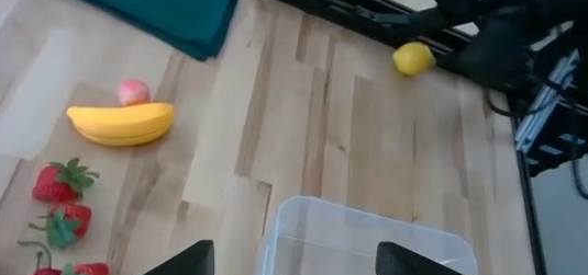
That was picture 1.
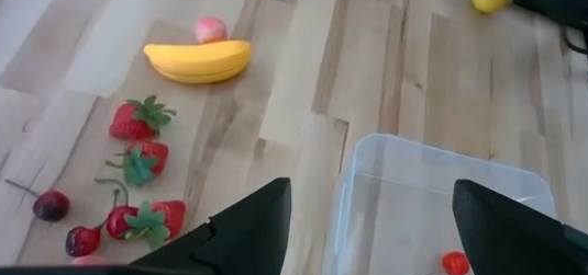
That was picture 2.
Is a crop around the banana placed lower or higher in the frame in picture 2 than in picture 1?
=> higher
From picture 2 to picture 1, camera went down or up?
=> up
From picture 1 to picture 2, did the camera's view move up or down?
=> down
